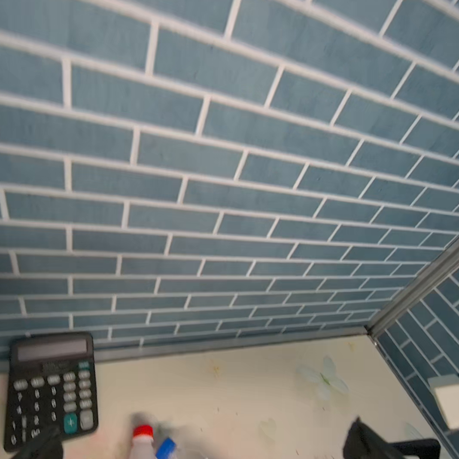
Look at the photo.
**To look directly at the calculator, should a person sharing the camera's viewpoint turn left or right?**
left

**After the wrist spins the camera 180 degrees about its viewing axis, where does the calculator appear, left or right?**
right

